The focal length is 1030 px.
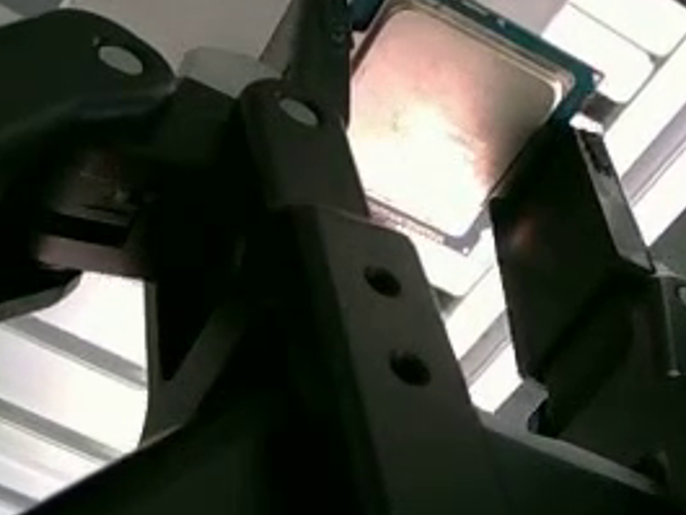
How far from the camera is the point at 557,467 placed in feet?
0.29

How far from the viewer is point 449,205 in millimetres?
157

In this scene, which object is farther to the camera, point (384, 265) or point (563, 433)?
point (563, 433)

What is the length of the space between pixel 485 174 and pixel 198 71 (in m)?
0.05

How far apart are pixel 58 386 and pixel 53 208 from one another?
0.26 metres

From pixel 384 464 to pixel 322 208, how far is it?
1.18 inches

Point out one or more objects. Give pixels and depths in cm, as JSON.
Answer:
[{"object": "cpu", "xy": [456, 94], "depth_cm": 14.7}]

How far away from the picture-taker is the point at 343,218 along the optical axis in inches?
3.72

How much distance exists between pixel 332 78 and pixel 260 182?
1.16 inches

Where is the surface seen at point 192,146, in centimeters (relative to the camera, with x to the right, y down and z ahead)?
(-1.6, -1.2, 11.0)

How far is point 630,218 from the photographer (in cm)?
13.7

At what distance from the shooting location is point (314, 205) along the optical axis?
95 millimetres

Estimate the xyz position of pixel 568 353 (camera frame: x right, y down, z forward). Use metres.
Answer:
(0.028, 0.012, 0.129)

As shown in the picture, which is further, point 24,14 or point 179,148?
point 24,14

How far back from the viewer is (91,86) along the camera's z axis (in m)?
0.10

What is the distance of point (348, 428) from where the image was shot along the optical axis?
0.07 meters

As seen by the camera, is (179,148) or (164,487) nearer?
(164,487)

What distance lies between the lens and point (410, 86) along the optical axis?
146 mm
